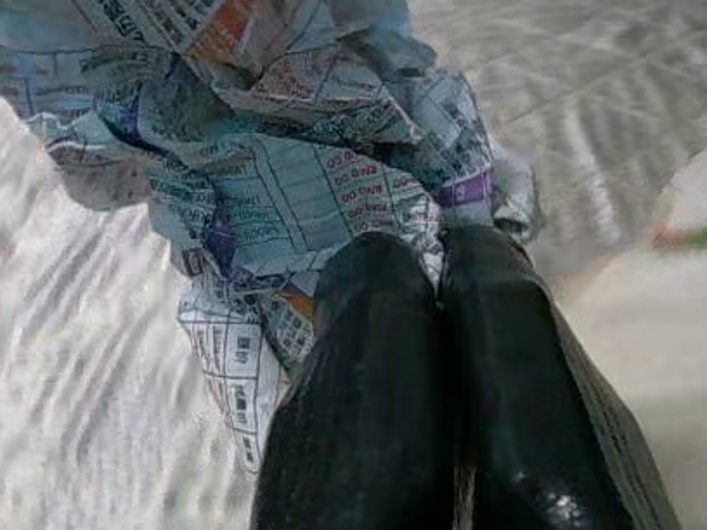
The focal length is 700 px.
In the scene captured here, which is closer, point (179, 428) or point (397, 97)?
point (397, 97)

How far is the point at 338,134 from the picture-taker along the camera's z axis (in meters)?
0.11

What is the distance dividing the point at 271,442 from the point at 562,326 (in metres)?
0.03

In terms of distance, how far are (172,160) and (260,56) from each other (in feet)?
0.07

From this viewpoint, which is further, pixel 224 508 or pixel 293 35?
pixel 224 508

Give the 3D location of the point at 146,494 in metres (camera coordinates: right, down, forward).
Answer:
(-0.095, 0.106, 0.336)

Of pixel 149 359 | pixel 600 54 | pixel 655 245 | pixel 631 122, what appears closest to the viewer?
pixel 655 245

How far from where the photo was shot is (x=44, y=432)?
370mm

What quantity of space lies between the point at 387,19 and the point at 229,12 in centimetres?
2.5

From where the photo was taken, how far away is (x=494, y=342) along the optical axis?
0.07 m

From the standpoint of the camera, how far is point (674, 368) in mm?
196

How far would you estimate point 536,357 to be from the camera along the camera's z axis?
67 millimetres

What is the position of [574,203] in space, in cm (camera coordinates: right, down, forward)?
(15.2, -4.2, 47.8)

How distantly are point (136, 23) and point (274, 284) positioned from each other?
0.05 m

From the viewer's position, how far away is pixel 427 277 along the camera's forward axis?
8.6 cm

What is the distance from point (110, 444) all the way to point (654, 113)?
467 mm

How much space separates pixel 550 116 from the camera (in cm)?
56.9

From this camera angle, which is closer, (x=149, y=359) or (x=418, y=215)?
(x=418, y=215)

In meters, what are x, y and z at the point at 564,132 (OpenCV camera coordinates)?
(0.167, -0.105, 0.549)

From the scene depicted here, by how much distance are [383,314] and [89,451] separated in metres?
0.33

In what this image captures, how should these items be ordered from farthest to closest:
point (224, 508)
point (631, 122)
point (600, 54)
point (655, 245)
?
1. point (600, 54)
2. point (631, 122)
3. point (224, 508)
4. point (655, 245)

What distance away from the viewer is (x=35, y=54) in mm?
91

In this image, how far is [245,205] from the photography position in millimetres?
112
